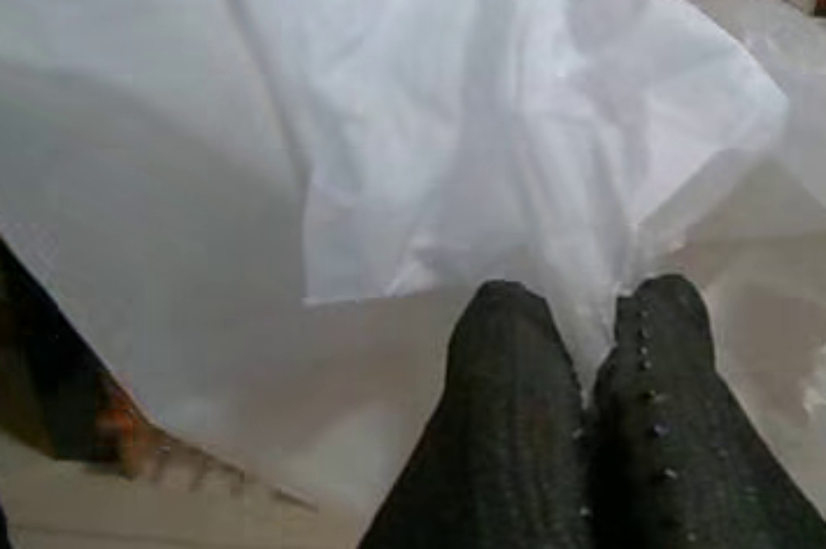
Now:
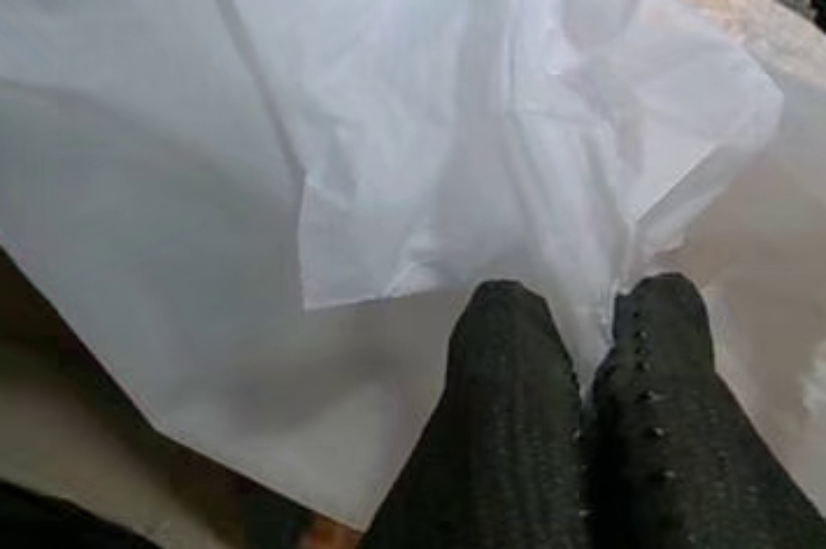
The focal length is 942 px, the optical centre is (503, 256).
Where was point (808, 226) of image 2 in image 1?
moved
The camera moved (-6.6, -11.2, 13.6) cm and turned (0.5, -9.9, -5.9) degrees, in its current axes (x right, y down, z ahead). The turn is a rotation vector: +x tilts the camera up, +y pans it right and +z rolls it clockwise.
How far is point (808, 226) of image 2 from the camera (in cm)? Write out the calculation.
Same point in image 1: it moved, so can't triangulate
Depth ≈ 12.4 cm
